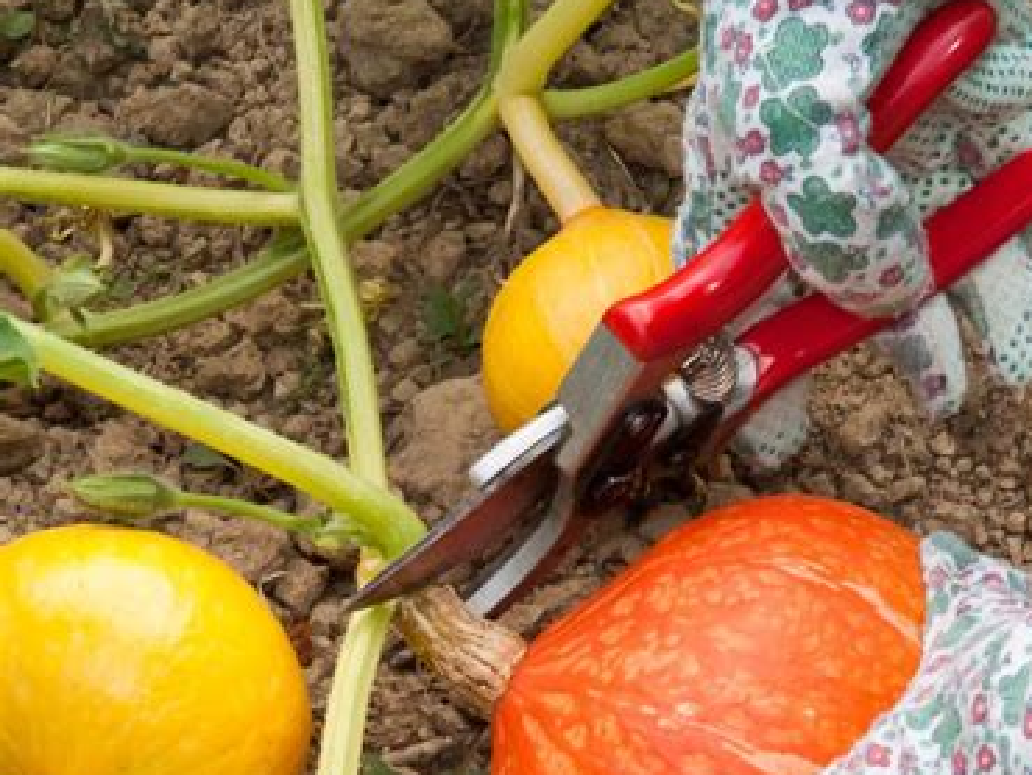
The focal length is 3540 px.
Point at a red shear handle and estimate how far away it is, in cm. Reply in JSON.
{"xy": [754, 229], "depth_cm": 84.9}
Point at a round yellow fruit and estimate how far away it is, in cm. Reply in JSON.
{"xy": [564, 305], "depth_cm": 95.0}
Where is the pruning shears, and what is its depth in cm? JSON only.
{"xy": [701, 355], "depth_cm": 88.5}
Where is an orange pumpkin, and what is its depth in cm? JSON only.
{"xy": [693, 731], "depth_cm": 86.8}
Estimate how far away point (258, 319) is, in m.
1.046
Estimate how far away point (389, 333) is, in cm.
104.4
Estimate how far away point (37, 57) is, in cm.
109.3
